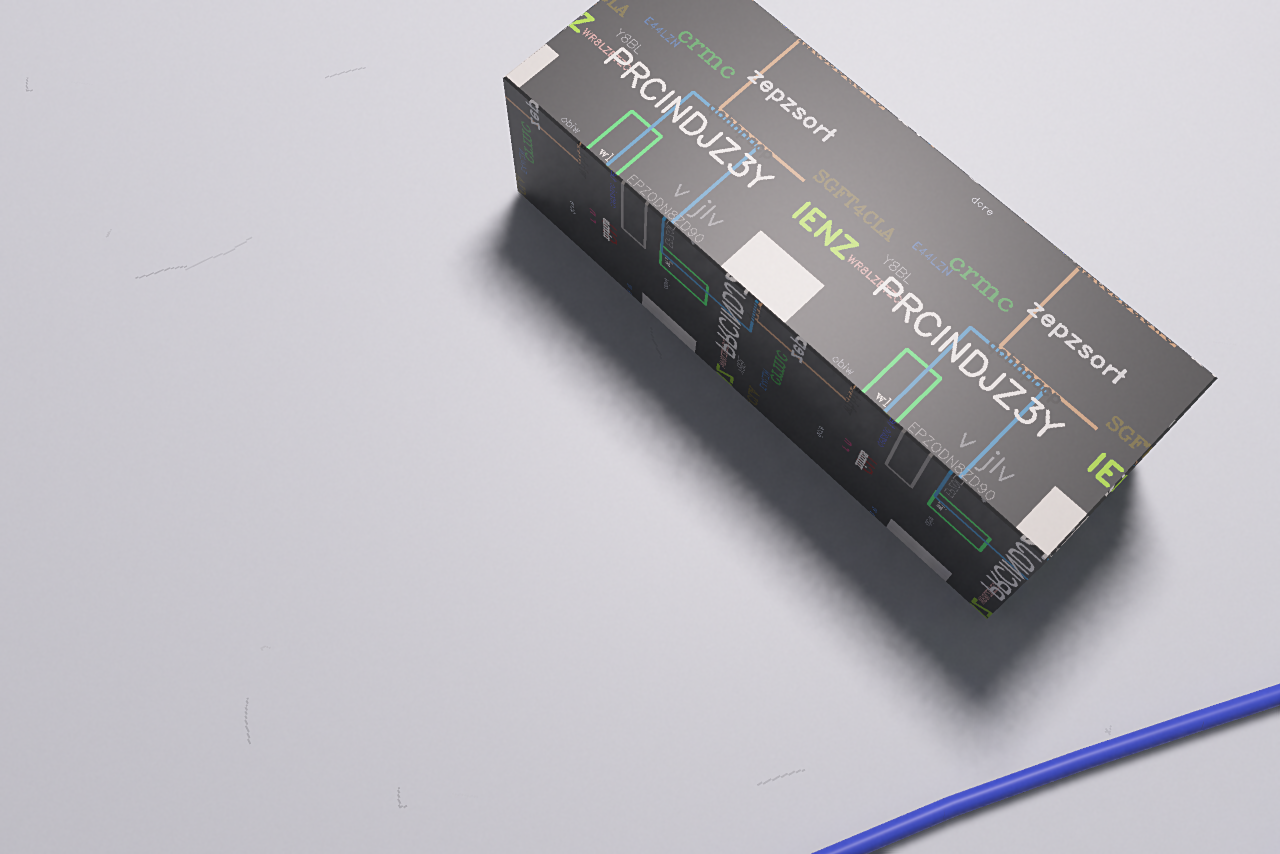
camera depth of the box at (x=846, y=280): 38.6 centimeters
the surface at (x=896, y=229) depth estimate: 39.2 centimeters
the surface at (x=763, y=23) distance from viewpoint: 41.7 centimeters
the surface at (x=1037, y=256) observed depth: 39.0 centimeters
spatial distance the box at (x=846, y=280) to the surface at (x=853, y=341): 1.8 centimeters
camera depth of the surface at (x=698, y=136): 40.3 centimeters
